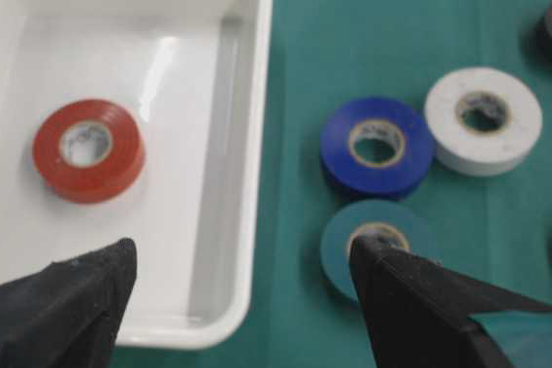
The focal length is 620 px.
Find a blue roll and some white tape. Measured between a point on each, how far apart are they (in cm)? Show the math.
Blue roll: pixel (387, 120), depth: about 42.2 cm
White tape: pixel (475, 152), depth: about 40.7 cm
Gap in the image plane: about 5.9 cm
Depth gap = 42.2 - 40.7 = 1.5 cm
Straight-line distance = sqrt(gap in the image plane^2 + depth gap^2) = sqrt(5.9^2 + 1.5^2) = 6.1 cm
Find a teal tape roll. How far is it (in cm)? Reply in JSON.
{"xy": [387, 220], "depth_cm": 39.3}
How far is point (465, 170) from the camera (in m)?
0.418
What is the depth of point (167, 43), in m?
0.484
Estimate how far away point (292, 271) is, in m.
0.402
